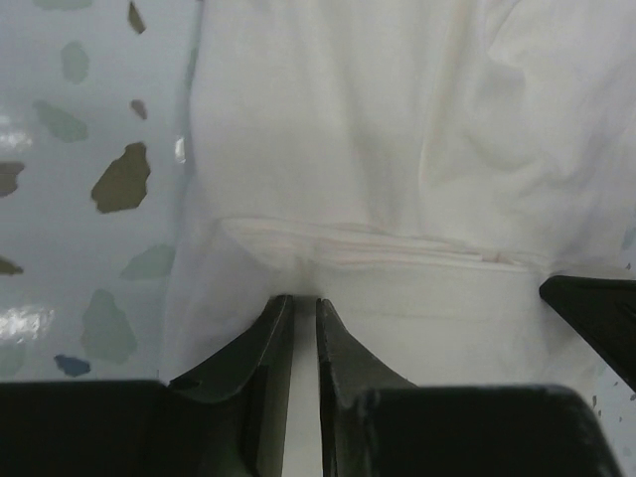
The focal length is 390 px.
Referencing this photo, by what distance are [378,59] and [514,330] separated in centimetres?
15.8

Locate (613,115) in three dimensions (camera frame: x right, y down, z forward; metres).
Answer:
(0.159, -0.069, 0.210)

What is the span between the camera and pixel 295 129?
5.42 inches

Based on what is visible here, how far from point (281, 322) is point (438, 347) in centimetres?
10.1

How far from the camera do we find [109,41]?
115 mm

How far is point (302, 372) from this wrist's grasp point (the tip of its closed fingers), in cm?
3.2

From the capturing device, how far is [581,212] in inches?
8.66

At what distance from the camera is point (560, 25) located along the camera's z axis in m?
0.17

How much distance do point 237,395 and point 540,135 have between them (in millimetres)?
193

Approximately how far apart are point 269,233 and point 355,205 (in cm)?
3.6

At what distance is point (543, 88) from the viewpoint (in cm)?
18.5

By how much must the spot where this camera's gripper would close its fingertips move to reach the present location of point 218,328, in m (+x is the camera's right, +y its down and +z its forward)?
(-0.032, 0.008, -0.002)

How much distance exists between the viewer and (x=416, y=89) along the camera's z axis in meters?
0.15

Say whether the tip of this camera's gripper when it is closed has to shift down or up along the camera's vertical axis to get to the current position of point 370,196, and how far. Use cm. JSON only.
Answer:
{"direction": "up", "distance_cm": 4.2}

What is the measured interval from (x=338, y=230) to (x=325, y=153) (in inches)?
1.16

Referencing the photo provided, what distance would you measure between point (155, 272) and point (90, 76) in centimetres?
6.4

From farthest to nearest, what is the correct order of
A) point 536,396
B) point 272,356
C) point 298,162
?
point 298,162
point 272,356
point 536,396

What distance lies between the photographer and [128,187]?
0.407ft

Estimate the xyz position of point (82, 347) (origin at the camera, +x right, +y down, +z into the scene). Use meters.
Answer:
(-0.080, 0.035, 0.127)

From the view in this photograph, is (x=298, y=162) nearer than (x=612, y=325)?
Yes

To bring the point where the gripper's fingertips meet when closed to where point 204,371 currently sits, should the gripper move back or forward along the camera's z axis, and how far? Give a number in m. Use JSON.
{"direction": "back", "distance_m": 0.068}

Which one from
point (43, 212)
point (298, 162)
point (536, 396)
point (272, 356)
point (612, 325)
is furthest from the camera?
point (612, 325)

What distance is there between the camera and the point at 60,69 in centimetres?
11.1

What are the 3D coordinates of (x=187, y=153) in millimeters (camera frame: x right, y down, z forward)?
(-46, -30, 130)

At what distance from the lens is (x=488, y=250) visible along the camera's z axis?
19.3cm

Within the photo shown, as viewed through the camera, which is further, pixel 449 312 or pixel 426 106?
pixel 449 312

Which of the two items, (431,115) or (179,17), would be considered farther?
(431,115)
